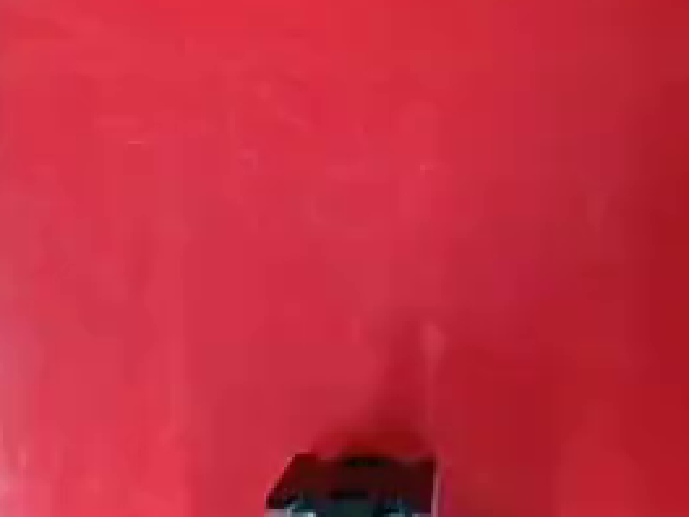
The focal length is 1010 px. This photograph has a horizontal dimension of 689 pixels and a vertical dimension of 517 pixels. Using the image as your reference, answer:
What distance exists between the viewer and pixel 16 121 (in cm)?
21.4

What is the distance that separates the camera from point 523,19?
19.9cm

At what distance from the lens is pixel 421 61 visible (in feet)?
0.664

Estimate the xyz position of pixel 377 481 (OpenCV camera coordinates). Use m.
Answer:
(0.006, 0.042, 0.192)

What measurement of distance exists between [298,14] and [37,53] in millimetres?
55

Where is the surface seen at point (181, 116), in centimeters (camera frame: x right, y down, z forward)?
(-3.3, -2.9, 20.9)

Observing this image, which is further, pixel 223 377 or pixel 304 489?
pixel 223 377

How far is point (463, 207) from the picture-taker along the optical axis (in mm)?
203

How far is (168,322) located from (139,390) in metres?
0.016

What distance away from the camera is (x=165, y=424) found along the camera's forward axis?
0.214m

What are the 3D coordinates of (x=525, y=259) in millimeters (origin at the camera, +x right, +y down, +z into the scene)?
(37, 0, 202)

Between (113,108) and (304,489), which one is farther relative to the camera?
(113,108)

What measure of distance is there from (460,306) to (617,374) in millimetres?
34

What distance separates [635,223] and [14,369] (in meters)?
0.132

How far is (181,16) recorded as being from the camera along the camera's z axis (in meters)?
0.208

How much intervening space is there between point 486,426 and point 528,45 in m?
0.077

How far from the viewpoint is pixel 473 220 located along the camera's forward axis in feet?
0.665

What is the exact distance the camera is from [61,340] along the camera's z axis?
215 millimetres

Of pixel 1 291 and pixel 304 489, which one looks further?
pixel 1 291

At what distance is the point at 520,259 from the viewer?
202 mm

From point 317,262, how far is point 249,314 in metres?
0.018
